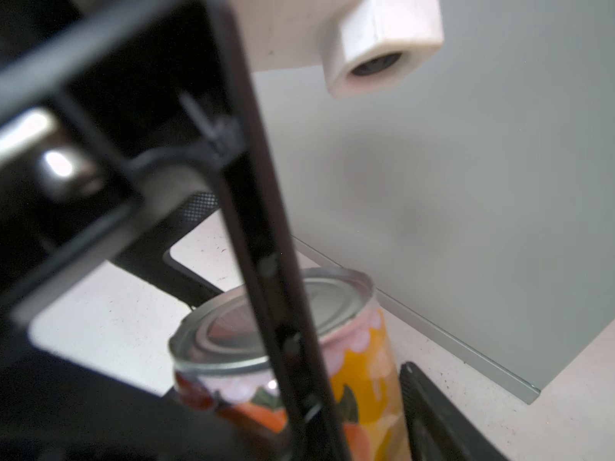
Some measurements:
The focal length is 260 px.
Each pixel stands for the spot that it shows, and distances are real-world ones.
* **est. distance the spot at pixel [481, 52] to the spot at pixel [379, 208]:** 0.132 m
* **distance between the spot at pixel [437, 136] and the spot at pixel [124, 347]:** 0.373 m
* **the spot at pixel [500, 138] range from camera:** 0.162 m
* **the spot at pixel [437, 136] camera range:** 0.187 m
